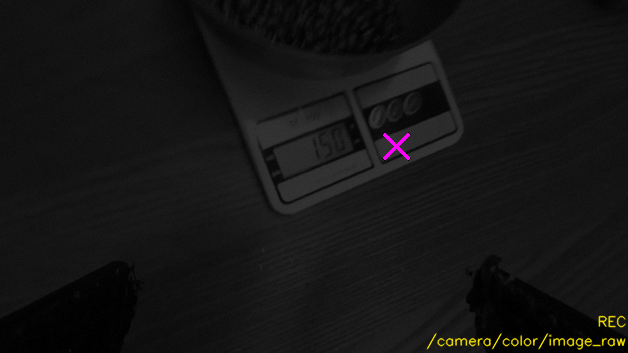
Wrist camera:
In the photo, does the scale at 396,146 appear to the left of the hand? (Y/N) N
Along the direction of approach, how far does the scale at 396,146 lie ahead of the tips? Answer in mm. approximately 155mm
